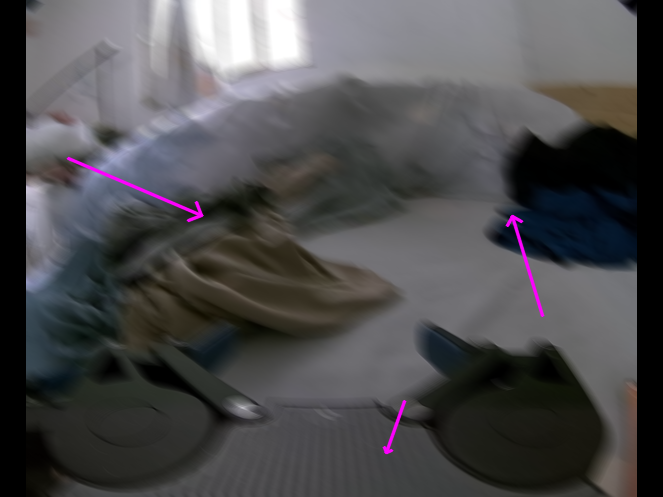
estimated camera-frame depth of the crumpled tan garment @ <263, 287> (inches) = 9.5
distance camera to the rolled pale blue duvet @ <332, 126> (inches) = 23.4
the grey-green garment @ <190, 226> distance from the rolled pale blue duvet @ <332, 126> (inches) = 16.5
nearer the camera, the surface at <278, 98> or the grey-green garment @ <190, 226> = grey-green garment @ <190, 226>
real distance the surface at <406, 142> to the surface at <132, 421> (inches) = 26.5
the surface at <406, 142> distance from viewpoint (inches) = 23.9
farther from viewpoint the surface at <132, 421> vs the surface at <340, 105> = surface at <340, 105>
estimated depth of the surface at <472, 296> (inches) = 10.8
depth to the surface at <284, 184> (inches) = 20.3
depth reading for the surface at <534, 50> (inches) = 32.7
